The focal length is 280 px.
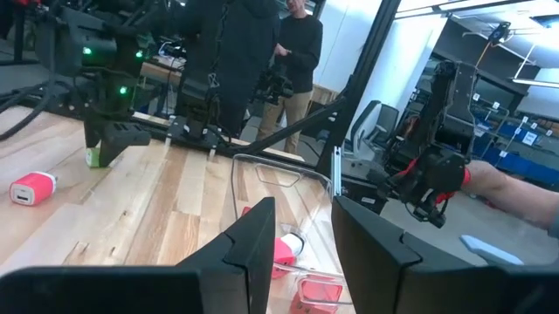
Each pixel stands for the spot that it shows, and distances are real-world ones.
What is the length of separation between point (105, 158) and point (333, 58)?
14.222 feet

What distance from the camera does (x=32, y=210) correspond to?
336 mm

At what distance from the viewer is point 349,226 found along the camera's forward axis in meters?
0.086

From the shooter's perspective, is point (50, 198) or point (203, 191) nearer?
point (50, 198)

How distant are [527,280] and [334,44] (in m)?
4.680

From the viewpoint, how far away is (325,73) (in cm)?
443.3

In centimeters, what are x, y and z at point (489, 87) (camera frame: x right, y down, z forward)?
(345.1, -119.6, 463.7)

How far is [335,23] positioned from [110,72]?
4.399m

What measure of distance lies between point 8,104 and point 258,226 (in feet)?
2.497

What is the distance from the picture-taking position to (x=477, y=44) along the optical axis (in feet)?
14.859

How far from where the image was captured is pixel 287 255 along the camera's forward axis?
1.214 ft

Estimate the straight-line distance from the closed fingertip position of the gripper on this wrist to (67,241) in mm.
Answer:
329

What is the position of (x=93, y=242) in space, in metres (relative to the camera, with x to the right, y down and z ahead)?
(-0.218, 0.096, 0.325)

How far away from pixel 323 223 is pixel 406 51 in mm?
4703

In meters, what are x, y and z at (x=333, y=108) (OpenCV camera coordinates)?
(0.143, -0.141, 0.781)

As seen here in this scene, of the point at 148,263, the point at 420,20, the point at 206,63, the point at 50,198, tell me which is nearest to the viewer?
the point at 148,263

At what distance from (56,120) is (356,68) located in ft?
2.359

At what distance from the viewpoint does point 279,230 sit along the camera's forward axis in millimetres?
489

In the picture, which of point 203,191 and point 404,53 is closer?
point 203,191

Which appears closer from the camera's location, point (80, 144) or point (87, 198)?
point (87, 198)

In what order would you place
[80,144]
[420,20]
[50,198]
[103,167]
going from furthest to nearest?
1. [420,20]
2. [80,144]
3. [103,167]
4. [50,198]

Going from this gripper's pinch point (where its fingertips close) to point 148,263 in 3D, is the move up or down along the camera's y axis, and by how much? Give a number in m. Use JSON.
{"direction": "down", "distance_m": 0.101}

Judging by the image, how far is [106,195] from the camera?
1.353 feet

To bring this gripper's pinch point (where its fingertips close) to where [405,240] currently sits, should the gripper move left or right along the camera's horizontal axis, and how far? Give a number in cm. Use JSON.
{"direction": "right", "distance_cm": 2.1}

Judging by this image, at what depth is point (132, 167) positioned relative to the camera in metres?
0.517

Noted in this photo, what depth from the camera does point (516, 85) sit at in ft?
15.031

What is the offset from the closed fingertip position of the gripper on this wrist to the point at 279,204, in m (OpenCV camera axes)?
(-0.015, 0.074, 0.476)
